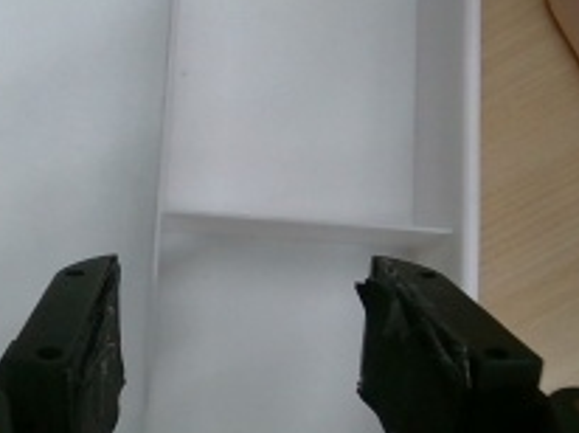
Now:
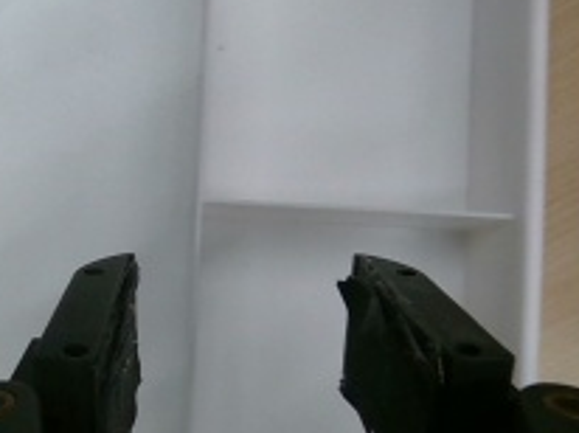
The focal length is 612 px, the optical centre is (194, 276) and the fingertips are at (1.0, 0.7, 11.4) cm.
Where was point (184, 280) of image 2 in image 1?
[145, 290]
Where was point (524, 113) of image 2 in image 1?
[460, 137]
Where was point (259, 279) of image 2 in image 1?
[218, 290]
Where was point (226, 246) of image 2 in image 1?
[184, 258]
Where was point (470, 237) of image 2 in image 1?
[415, 253]
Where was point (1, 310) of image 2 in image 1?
out of view
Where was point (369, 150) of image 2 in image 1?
[321, 169]
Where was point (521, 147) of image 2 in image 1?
[458, 168]
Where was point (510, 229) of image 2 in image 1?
[449, 244]
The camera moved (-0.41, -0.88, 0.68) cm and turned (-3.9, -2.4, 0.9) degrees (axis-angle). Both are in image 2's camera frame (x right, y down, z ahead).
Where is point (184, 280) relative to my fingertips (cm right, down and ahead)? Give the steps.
In image 1: (145, 290)
Lens distortion: small
Without the rotation = (145, 290) rotated by (3.9, 2.4, -0.9) degrees = (171, 249)
Parallax in y = 249 - 280 = -31 px
Pixels from centre = 249 - 276 = -27 px
Depth = (focal length * move down - pixels from centre * move ahead) / parallax = (612 * (-0.88) - (-27) * 0.68) / (-31) = (-538.56 - (-18.36)) / (-31) = -520.2 / (-31) = 16.8 cm
Right of the camera = (x - centre x) * depth / focal length = (184 - 194) * 16.8 / 612 = -0.3 cm
Down from the camera = (y - centre y) * depth / focal length = (280 - 276) * 16.8 / 612 = 0.1 cm
Offset = (right, down, depth) - fingertips = (-0.3, 0.1, 16.8) - (1.0, 0.7, 11.4) = (-1.3, -0.6, 5.4) cm
Between the fingers? no
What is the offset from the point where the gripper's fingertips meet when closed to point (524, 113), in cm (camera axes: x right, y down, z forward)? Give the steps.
In image 1: (460, 137)
Lens distortion: small
Without the rotation = (460, 137) rotated by (3.9, 2.4, -0.9) degrees = (494, 85)
Parallax in x = 494 - 524 = -30 px
Pixels from centre = 494 - 194 = 300 px
Depth = (focal length * move right - pixels from centre * move ahead) / parallax = (612 * (-0.41) - 300 * 0.68) / (-30) = (-250.92 - 204) / (-30) = -454.92 / (-30) = 15.2 cm
Right of the camera = (x - centre x) * depth / focal length = (524 - 194) * 15.2 / 612 = 8.2 cm
Down from the camera = (y - centre y) * depth / focal length = (113 - 276) * 15.2 / 612 = -4.0 cm
Offset = (right, down, depth) - fingertips = (8.2, -4.0, 15.2) - (1.0, 0.7, 11.4) = (7.2, -4.7, 3.8) cm
Between the fingers? no
